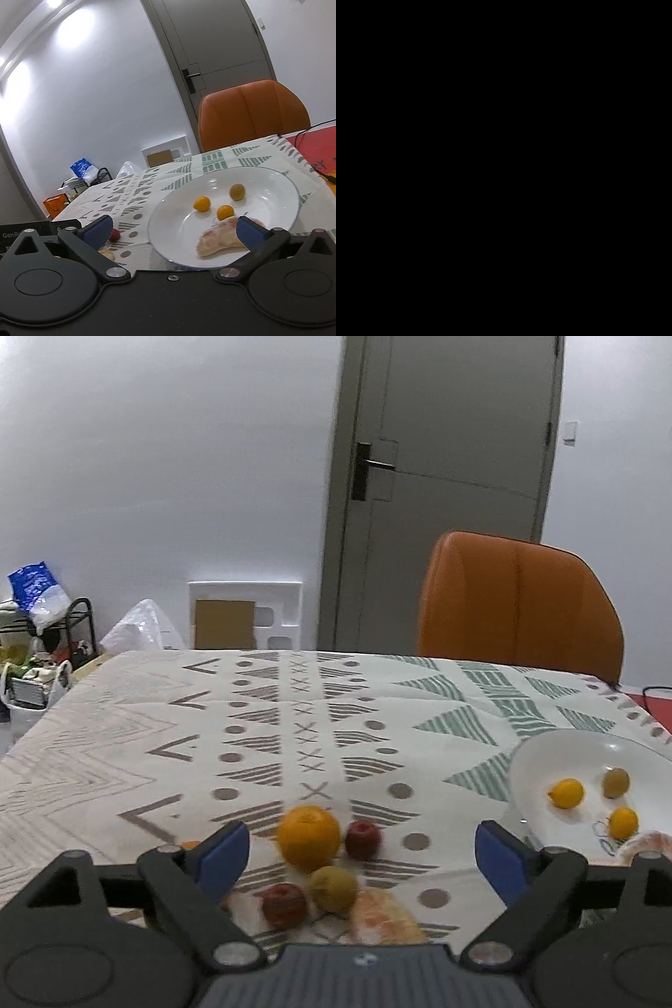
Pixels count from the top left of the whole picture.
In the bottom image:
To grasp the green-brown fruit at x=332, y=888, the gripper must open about 2.7 cm.
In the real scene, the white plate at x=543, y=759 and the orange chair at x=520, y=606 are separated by 57.0 cm, point to point.
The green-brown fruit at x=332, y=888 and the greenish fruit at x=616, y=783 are 25.1 cm apart.
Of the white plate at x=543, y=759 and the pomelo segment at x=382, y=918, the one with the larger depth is the white plate.
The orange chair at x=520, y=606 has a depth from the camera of 80.4 cm.
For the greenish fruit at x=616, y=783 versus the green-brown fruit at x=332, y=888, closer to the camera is the green-brown fruit.
